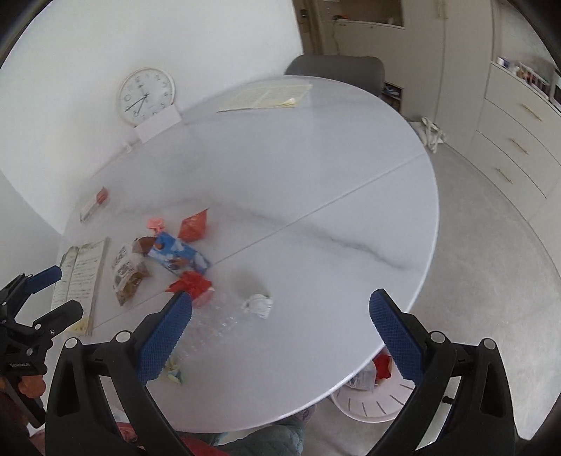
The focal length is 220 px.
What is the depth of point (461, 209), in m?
1.056
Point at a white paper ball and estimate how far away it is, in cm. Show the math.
Position in the image: (258, 305)
Endpoints: (254, 315), (261, 293)
Apparent span = sqrt((261 - 254)^2 + (315 - 293)^2) = 23 px
Physical span: about 2.7 cm
Distance = focal length * physical span / apparent span = 220 * 2.7 / 23 = 25.8 cm
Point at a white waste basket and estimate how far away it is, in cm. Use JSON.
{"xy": [371, 400], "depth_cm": 40.9}
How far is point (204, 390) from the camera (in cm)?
22.1
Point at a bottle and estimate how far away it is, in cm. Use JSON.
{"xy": [221, 321], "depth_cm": 27.5}
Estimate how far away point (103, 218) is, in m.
0.488
